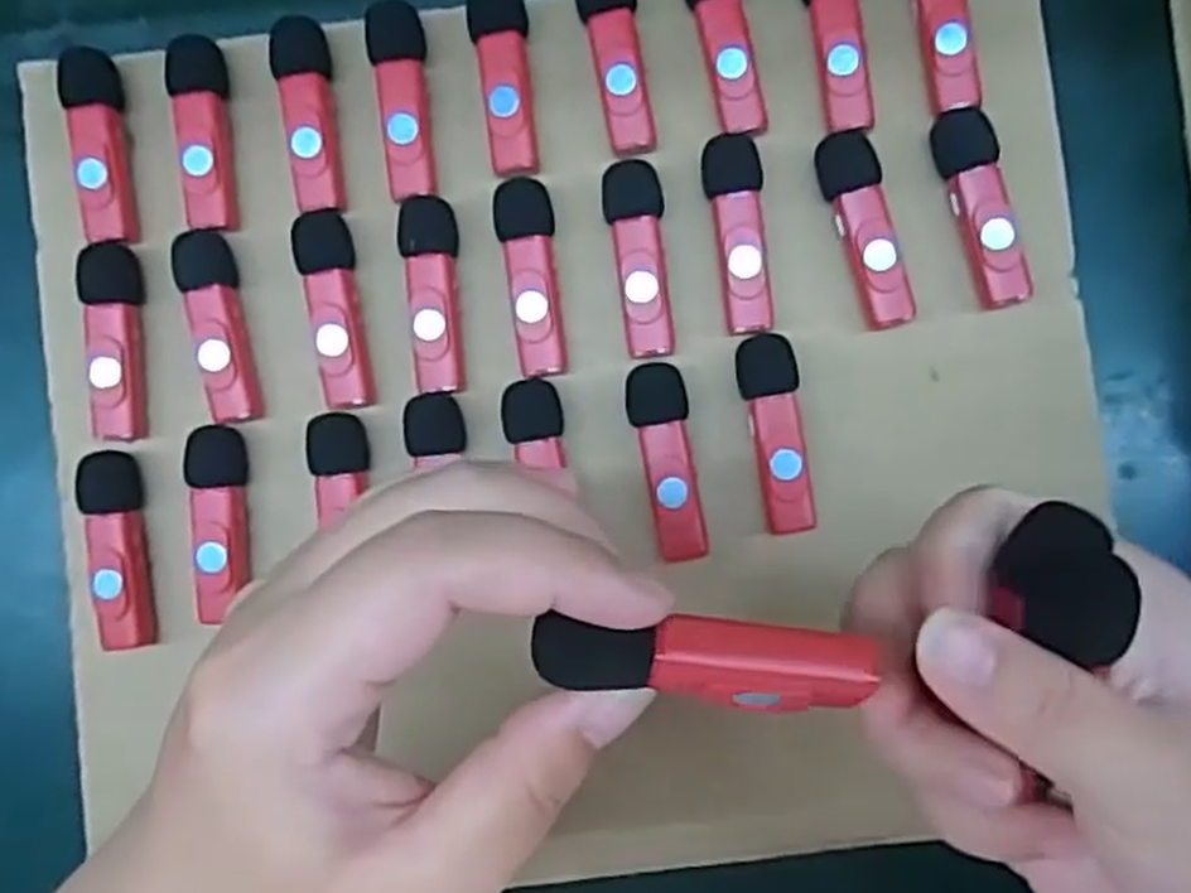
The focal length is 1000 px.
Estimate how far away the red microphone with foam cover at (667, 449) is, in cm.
33.2
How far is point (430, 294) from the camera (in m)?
0.329
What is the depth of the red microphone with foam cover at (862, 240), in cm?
33.2
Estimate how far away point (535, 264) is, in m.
0.328
